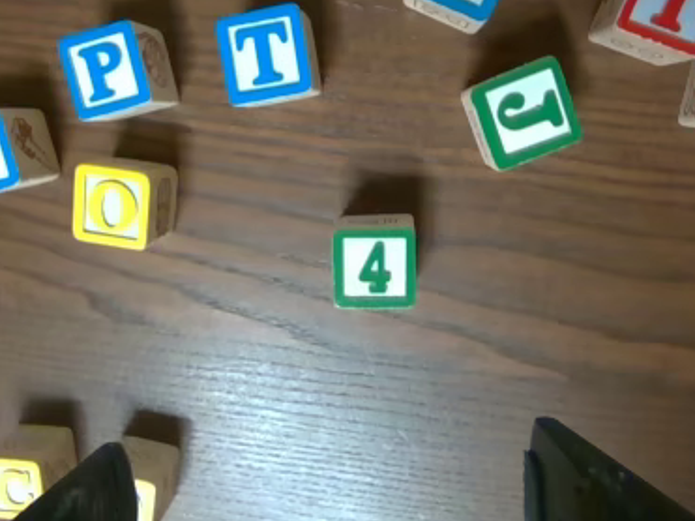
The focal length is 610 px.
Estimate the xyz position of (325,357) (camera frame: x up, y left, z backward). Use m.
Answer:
(-0.042, 0.010, -0.264)

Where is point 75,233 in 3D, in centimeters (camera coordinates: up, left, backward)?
(1.0, 10.5, -22.8)

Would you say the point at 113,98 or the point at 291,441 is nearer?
the point at 113,98

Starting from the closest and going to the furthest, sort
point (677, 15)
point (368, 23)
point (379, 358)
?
1. point (677, 15)
2. point (368, 23)
3. point (379, 358)

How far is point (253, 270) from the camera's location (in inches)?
10.15

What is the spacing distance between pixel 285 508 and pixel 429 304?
0.392 feet

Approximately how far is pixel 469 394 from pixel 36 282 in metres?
0.20

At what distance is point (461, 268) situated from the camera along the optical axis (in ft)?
0.82

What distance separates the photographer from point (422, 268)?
0.25 meters

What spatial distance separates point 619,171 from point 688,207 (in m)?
0.03

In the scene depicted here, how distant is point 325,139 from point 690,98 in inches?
5.25

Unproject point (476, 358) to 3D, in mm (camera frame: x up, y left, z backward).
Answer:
(-41, -54, -258)

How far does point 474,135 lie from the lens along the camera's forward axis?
238 mm

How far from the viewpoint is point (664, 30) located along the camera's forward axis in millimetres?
197

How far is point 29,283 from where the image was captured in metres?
0.27

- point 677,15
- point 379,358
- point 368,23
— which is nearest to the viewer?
point 677,15

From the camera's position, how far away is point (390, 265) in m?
0.22

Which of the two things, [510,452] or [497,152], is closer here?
[497,152]

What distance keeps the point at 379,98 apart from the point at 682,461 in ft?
0.65

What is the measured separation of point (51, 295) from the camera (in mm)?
268

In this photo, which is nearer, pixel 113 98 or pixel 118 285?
pixel 113 98

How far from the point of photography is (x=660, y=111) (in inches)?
9.10

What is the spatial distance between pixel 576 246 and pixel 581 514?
18.1 centimetres
